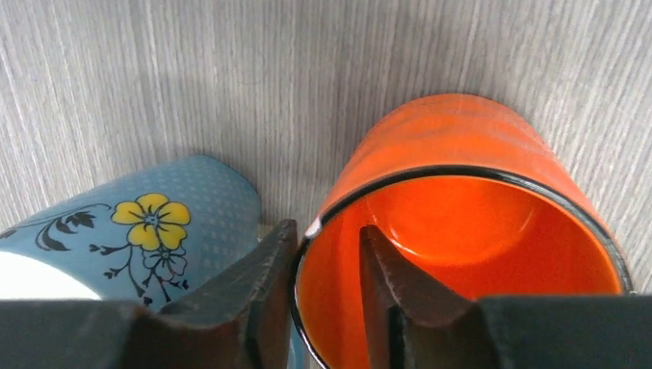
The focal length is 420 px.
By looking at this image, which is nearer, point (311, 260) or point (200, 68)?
point (311, 260)

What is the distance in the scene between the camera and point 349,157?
0.189 meters

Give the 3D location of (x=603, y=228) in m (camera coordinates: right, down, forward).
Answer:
(0.062, 0.010, 0.091)

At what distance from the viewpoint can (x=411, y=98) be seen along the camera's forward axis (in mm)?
171

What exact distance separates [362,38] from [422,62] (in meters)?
0.026

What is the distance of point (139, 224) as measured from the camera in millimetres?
137

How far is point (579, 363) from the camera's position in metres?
0.030

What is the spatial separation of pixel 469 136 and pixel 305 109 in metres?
0.090

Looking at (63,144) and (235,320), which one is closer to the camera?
(235,320)

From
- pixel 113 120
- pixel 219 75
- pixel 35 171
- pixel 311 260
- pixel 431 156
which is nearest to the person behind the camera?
pixel 431 156

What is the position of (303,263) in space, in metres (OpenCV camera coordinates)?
(-0.006, 0.023, 0.119)

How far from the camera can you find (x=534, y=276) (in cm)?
15.4

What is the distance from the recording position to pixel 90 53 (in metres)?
0.202

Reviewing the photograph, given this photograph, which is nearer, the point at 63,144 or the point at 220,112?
the point at 220,112

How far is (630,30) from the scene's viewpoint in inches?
5.54

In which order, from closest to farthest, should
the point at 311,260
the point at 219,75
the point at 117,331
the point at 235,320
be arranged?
the point at 117,331
the point at 235,320
the point at 311,260
the point at 219,75

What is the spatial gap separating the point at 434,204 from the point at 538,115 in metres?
0.055

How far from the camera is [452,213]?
18.2 cm

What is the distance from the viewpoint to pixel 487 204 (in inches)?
6.92

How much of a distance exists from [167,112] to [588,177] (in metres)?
0.192

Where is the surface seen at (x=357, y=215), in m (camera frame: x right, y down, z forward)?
(0.014, 0.013, 0.177)

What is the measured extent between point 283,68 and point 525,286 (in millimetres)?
131

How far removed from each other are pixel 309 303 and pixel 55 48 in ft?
0.598
